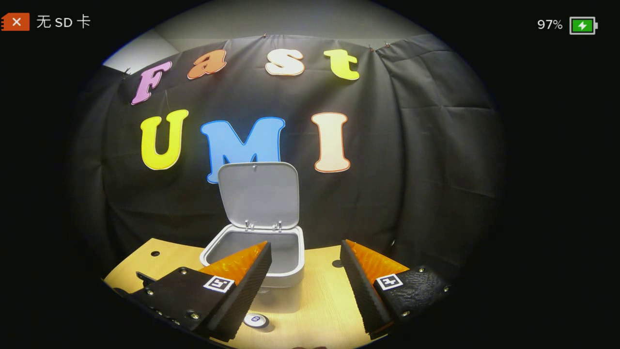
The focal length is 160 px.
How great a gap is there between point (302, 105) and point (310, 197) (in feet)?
1.474

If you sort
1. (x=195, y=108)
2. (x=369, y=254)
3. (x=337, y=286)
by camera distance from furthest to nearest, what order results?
(x=195, y=108)
(x=337, y=286)
(x=369, y=254)

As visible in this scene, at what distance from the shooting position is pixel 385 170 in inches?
27.34

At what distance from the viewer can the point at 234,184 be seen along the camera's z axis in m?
0.344

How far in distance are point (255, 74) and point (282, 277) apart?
2.580 ft

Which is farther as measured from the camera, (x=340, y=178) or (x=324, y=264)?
(x=340, y=178)

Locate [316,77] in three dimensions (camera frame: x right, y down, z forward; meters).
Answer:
(0.043, -0.528, 0.574)

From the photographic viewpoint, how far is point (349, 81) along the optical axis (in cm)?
61.5

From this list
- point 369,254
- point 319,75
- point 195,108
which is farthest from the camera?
point 319,75

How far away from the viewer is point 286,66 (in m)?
0.529

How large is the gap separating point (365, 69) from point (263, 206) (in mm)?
918

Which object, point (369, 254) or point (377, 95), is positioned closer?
point (369, 254)

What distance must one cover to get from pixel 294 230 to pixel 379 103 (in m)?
0.758

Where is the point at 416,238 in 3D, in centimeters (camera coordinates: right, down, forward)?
(55.5, 34.5, 58.4)

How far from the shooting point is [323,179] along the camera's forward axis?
0.671 meters

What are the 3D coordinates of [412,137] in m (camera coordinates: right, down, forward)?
(0.525, -0.230, 0.620)

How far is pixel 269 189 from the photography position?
1.174 ft

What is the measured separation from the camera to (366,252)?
0.358ft

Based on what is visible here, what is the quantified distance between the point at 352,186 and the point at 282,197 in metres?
0.429

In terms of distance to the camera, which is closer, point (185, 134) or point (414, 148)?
point (185, 134)

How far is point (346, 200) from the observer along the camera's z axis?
707 millimetres

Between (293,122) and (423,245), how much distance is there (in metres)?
0.904

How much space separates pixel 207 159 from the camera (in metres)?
0.536
